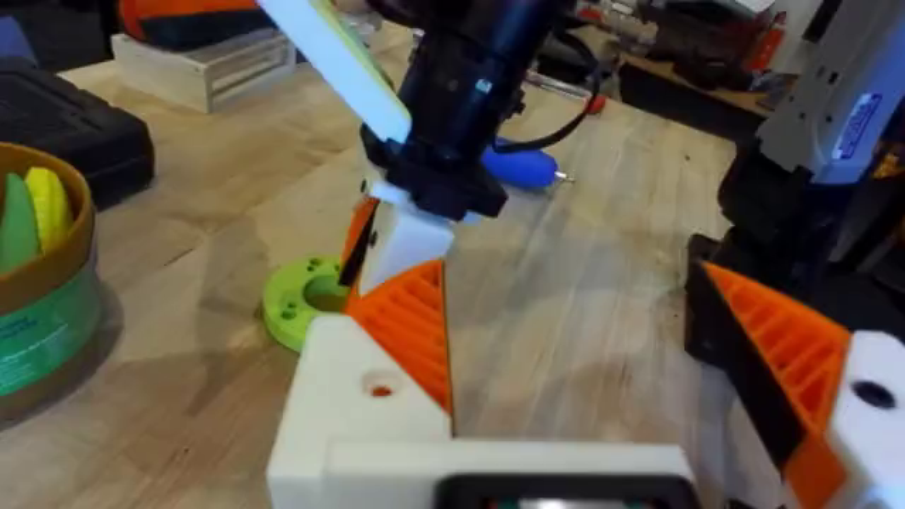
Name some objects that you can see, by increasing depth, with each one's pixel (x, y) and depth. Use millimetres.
- brown round container: [43, 276], 232 mm
- yellow plastic toy: [53, 212], 269 mm
- green plastic toy: [299, 293], 356 mm
- black plastic case: [112, 147], 391 mm
- wooden crate: [205, 79], 541 mm
- blue handled screwdriver: [526, 170], 557 mm

